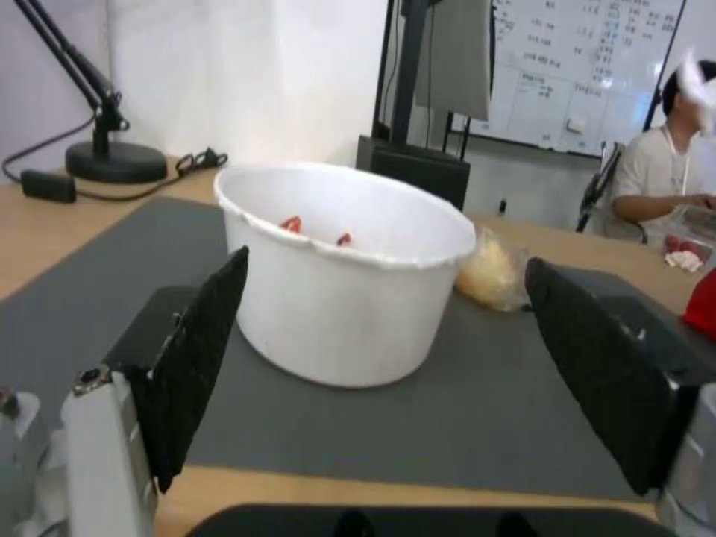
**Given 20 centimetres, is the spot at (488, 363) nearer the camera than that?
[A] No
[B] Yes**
[A] No

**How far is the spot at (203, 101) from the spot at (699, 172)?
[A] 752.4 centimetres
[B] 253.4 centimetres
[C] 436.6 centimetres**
[B] 253.4 centimetres

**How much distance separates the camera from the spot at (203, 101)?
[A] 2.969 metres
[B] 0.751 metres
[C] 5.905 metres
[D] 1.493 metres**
[B] 0.751 metres

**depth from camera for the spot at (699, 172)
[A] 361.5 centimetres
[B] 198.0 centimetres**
[B] 198.0 centimetres

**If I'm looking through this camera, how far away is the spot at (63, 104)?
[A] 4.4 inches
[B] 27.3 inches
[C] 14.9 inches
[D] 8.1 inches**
[B] 27.3 inches

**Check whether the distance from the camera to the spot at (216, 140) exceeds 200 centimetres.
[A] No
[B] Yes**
[A] No

